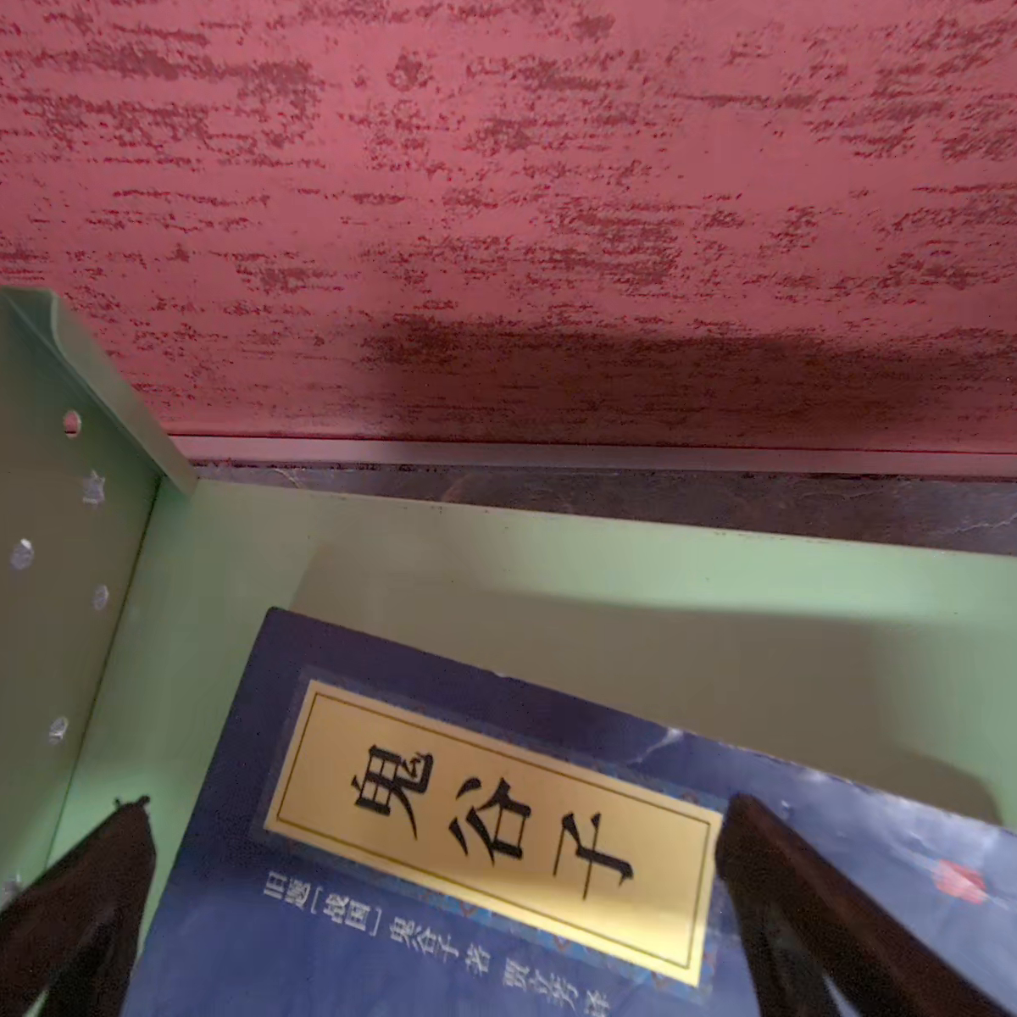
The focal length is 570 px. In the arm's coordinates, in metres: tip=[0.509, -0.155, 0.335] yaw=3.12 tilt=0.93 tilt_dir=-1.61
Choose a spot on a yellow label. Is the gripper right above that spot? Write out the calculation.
Yellow label: pixel (473, 817)
Where the gripper would land: (434, 824)
Error right in the picture ≈ 0.008 m
Error up in the picture ≈ 0.001 m
Picture right, in the arm's axes = (cos(yaw), sin(yaw)) = (cos(3.12), sin(3.12)) = (-1.000, 0.022)
Picture up, in the arm's axes = (-sin(yaw), cos(yaw)) = (-0.022, -1.000)
Move = error right * picture right + error up * picture up = 0.008 * (-1.000, 0.022) + 0.001 * (-0.022, -1.000) = (-0.008, -0.001) m
Goal = tip + move = (0.509, -0.155) + (-0.008, -0.001) = (0.501, -0.156) m
Length of the move = sqrt((-0.008)^2 + (-0.001)^2) = 0.008 m
Lined up (within 0.02 m)? 0.008 < 0.02, so yes
